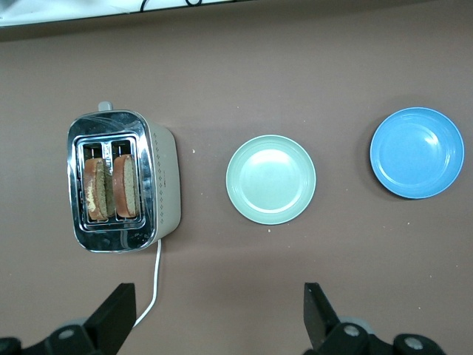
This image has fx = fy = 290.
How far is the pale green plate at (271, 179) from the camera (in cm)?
64.5
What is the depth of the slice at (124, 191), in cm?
48.2
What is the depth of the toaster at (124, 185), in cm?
50.4
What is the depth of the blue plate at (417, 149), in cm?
62.8
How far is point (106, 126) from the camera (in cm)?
49.2
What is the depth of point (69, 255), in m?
0.69
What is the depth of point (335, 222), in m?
0.65
